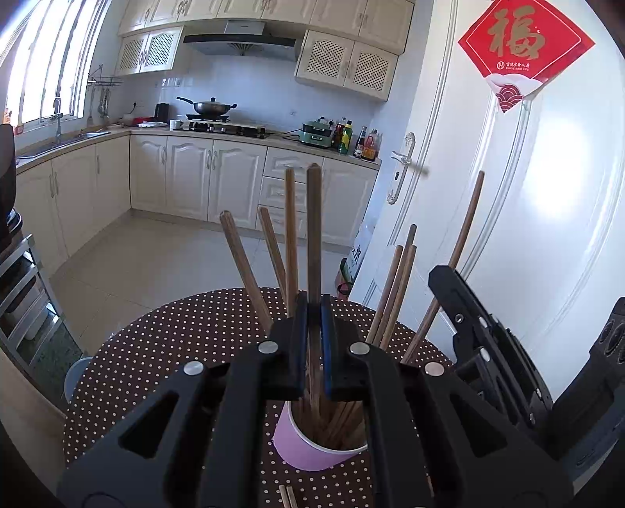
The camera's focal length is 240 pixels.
### Going by depth from the camera, is the spot at pixel (150, 172) the nearer one relative to the spot at pixel (486, 172)? (Y/N)
N

### Where along the depth axis is the spot at pixel (160, 258), counting from the camera? Answer in a sentence.
The spot at pixel (160, 258) sits about 1.37m away.

### Of the spot at pixel (346, 100) and the spot at pixel (377, 232), which has the smaller depth? Answer in a sentence.
I'd say the spot at pixel (377, 232).

### Distance from the spot at pixel (150, 172) to the spot at pixel (346, 100)? Answer in a sentence.
I get 1.74m.

### Any idea how far the spot at pixel (160, 258) is from the spot at pixel (193, 136)? Tell me briefly.
Just about 0.88m.

### Length of the straight line joining the spot at pixel (355, 86) and the spot at pixel (486, 172)? Tell me briefly.
Somewhere around 1.58m.

### What's the depth to the spot at pixel (355, 86)? Tell me briefly.
Roughly 1.59m from the viewpoint.

